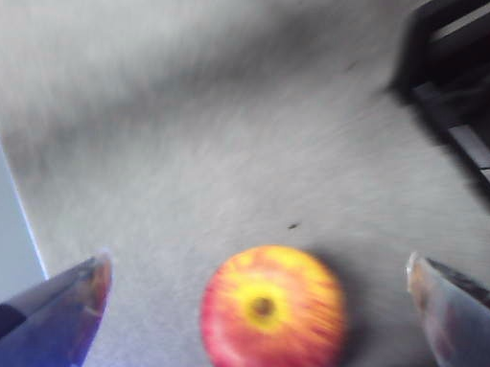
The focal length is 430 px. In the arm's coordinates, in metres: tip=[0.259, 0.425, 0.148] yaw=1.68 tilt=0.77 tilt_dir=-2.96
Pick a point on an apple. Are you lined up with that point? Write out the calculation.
Apple: at (274, 313)
Going straight down, the gripper lands at: (273, 304)
Gap right in the image ≈ 0.001 m
Gap up in the image ≈ -0.004 m
Image right, in the arm's axes = (cos(yaw), sin(yaw)) = (cos(1.68), sin(1.68)) = (-0.109, 0.994)
Image up, in the arm's axes = (-sin(yaw), cos(yaw)) = (-0.994, -0.109)
Move = gap right · image right + gap up · image up = 0.001 · (-0.109, 0.994) + (-0.004) · (-0.994, -0.109) = (0.004, 0.001) m
Goal = tip + move = (0.259, 0.425) + (0.004, 0.001) = (0.263, 0.426) m
Distance to move = √(0.004² + 0.001²) = 0.004 m
Lined up (within 0.02 m)? 0.004 < 0.02, so yes
